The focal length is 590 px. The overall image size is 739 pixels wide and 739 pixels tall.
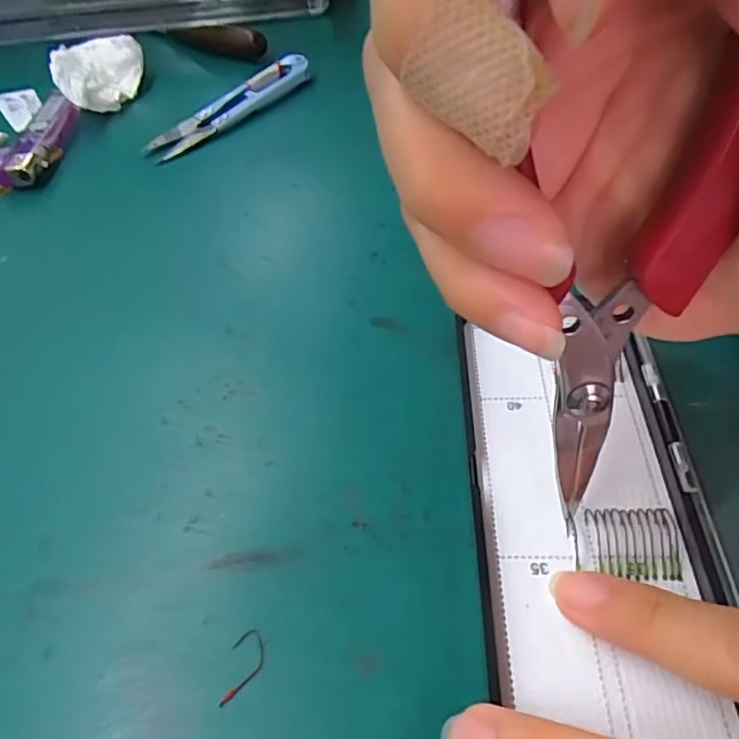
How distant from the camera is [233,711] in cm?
13.7

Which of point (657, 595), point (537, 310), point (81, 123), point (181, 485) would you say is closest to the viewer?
point (537, 310)

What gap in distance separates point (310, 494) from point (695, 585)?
0.335ft

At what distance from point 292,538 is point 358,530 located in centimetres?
1.8

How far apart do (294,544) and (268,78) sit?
264mm

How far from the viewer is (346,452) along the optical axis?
0.595 feet

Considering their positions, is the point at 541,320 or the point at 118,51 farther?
the point at 118,51

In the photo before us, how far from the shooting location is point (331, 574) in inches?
6.15

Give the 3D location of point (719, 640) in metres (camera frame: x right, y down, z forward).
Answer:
(0.068, 0.052, 0.113)

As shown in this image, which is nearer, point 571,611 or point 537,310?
point 537,310

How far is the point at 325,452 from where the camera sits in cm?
18.2

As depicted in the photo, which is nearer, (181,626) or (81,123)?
(181,626)

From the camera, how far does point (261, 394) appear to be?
0.197m

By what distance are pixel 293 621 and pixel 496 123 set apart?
0.126m

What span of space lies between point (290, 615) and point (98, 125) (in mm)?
292

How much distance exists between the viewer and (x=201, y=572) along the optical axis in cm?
15.9

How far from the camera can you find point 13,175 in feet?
0.911

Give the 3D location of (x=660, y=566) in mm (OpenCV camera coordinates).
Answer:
(73, 49, 146)

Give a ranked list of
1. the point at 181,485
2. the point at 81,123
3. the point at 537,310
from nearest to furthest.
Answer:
the point at 537,310
the point at 181,485
the point at 81,123

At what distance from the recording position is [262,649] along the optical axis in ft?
0.477

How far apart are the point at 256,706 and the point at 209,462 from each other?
0.070 metres

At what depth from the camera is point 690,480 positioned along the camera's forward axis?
0.502 feet

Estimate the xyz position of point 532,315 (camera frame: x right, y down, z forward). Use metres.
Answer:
(0.027, -0.009, 0.099)
